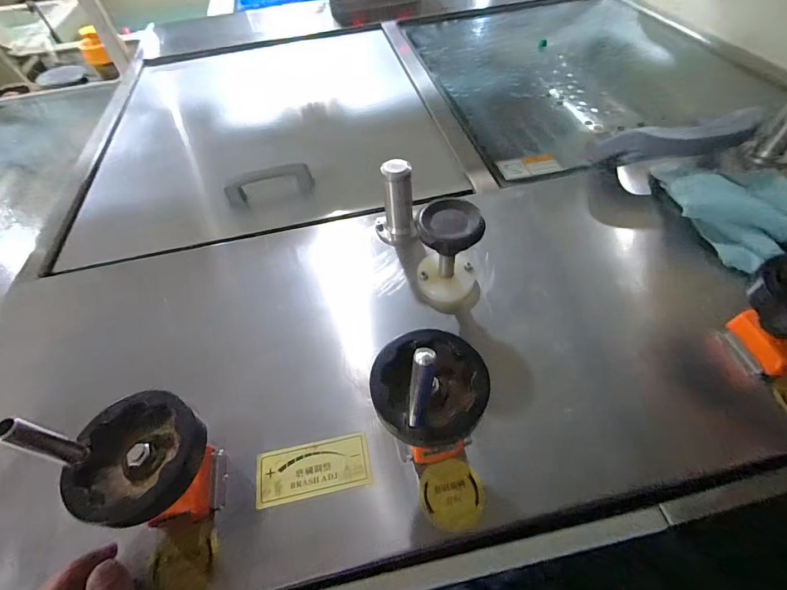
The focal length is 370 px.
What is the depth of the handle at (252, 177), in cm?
62.6
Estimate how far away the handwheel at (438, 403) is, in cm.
29.0
